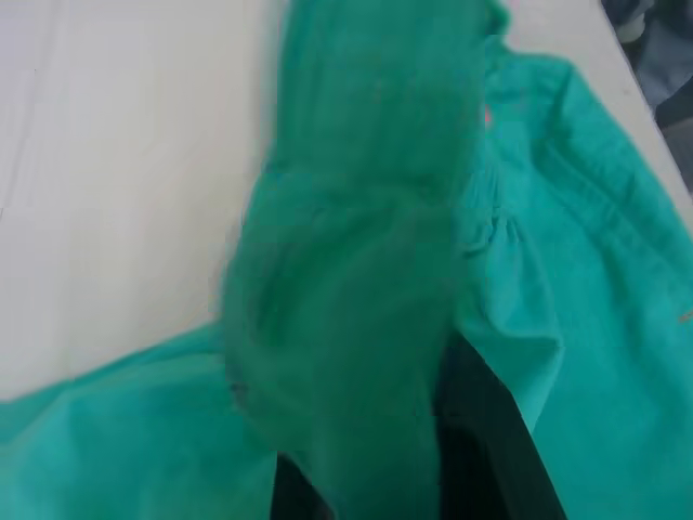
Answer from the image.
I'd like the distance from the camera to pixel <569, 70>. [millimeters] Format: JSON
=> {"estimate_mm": 221}
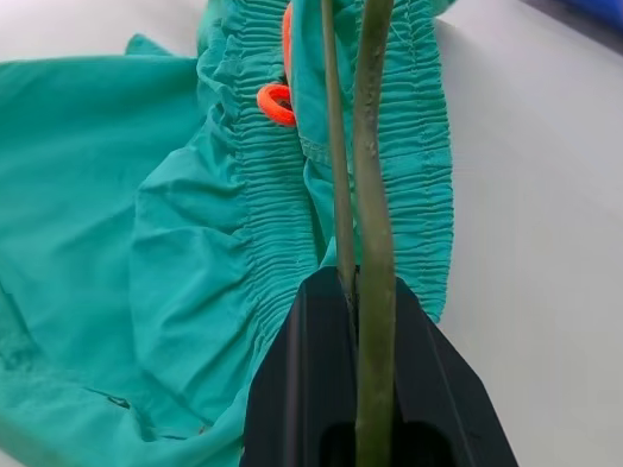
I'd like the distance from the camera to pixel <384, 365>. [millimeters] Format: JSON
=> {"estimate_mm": 64}
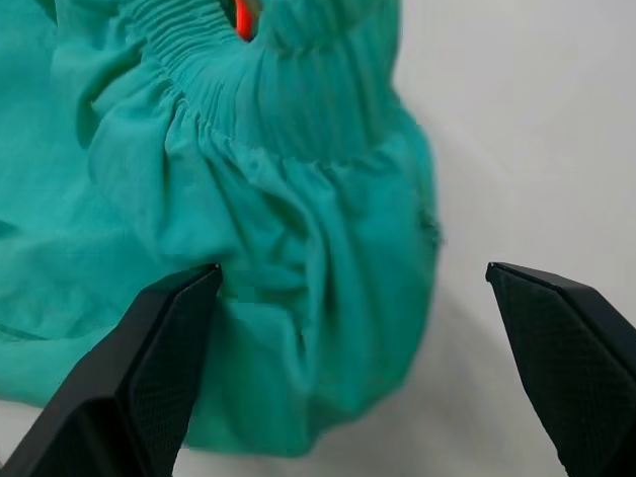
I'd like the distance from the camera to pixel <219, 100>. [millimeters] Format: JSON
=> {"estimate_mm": 95}
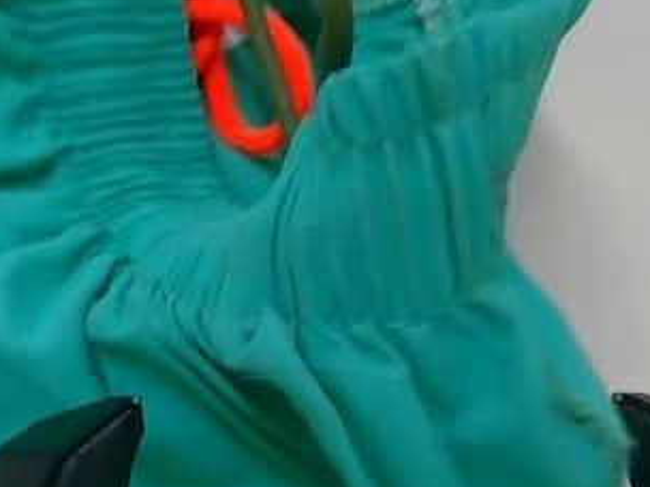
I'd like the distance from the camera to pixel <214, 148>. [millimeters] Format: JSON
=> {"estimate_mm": 140}
